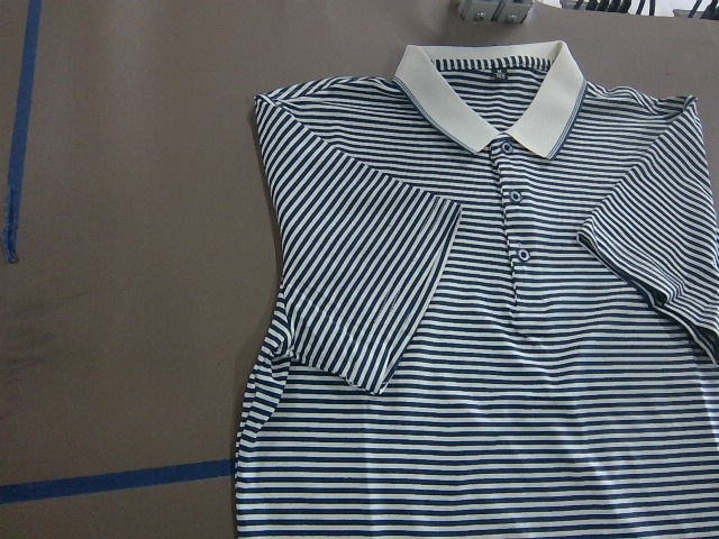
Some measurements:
Prompt: I'm trying to figure out if the surface at (x=448, y=70) or the surface at (x=292, y=182) is closer to the camera. Which?
A. the surface at (x=448, y=70) B. the surface at (x=292, y=182)
Response: B. the surface at (x=292, y=182)

Prompt: Checking: how far is the surface at (x=348, y=263) from my camera right now?
A. 659 mm B. 388 mm C. 1118 mm
Response: B. 388 mm

Prompt: How far off is the surface at (x=185, y=286) from the surface at (x=680, y=387)?
A. 268 mm B. 380 mm C. 537 mm D. 760 mm
Response: B. 380 mm

Prompt: Would you say the surface at (x=665, y=490) lies more than 480 mm from where the camera is?
A. Yes B. No
Response: B. No

